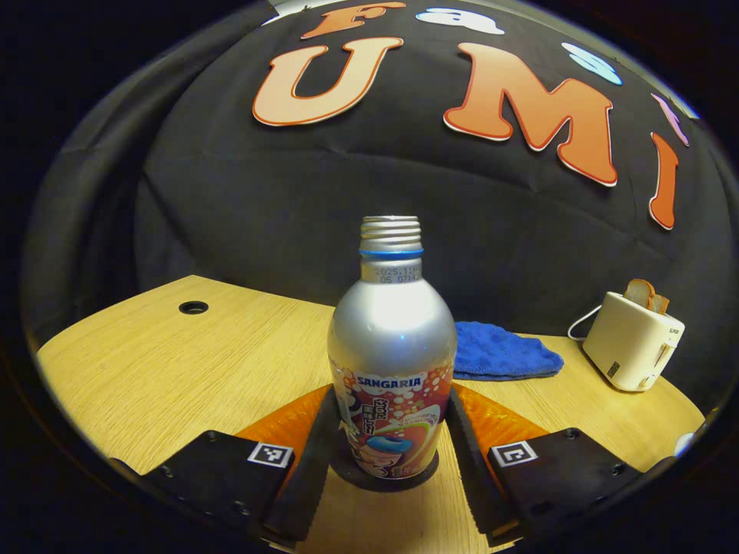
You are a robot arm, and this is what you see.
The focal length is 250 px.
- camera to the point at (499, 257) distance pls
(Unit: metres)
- 0.190 metres
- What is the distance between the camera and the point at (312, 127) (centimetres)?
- 17.6 centimetres
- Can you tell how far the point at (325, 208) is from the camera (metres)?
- 0.201 metres
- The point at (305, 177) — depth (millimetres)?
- 194 millimetres
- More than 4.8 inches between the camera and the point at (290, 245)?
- yes
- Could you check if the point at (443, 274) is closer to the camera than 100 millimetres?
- no
